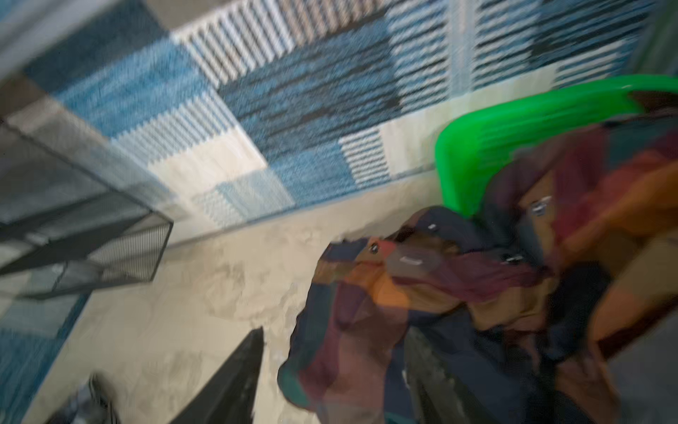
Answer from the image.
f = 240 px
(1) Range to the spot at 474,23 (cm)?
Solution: 29cm
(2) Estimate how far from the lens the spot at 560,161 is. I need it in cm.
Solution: 20cm
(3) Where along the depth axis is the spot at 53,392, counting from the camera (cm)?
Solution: 47cm
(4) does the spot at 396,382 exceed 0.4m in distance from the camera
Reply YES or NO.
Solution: NO
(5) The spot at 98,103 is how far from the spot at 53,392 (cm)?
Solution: 54cm
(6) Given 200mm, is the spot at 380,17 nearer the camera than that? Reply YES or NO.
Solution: NO
